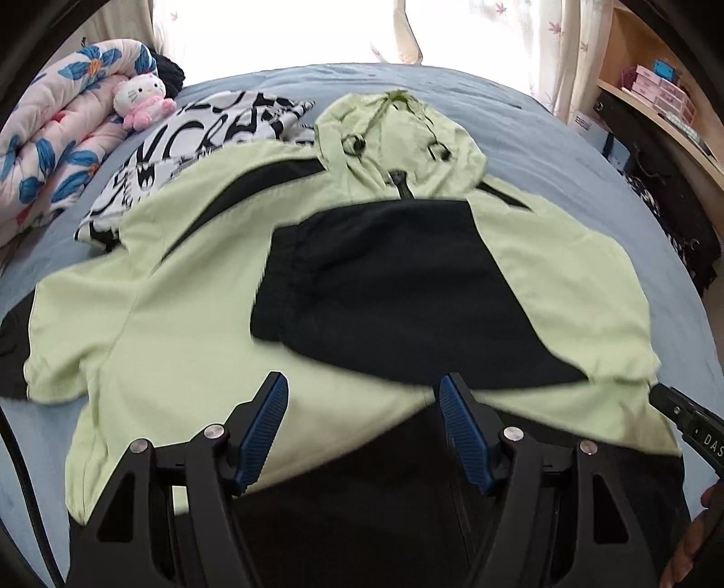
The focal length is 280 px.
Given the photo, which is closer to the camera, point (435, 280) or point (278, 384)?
point (278, 384)

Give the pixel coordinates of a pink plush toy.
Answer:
(140, 99)

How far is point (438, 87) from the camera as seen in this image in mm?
559

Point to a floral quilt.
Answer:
(49, 149)

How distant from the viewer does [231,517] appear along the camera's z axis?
0.135 feet

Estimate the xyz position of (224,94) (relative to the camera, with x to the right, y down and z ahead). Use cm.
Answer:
(-23.0, -35.7, 32.2)

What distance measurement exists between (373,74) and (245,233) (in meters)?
0.738

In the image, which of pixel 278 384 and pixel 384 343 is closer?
pixel 278 384

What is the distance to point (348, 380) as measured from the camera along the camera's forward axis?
16.5 cm

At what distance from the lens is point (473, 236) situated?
228 millimetres

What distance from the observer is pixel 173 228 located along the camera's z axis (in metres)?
0.206

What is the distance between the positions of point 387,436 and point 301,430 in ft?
0.162

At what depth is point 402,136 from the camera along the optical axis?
324mm

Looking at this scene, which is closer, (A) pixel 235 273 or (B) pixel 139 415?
(B) pixel 139 415

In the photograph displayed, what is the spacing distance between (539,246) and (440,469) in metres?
0.235

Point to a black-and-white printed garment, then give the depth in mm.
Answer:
[195,149], 283 mm

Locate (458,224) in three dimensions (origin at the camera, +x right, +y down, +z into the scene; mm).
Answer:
(88, -75, 234)

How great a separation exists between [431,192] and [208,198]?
22.5 centimetres

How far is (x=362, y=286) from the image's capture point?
7.96 inches

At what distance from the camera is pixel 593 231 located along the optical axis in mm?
272
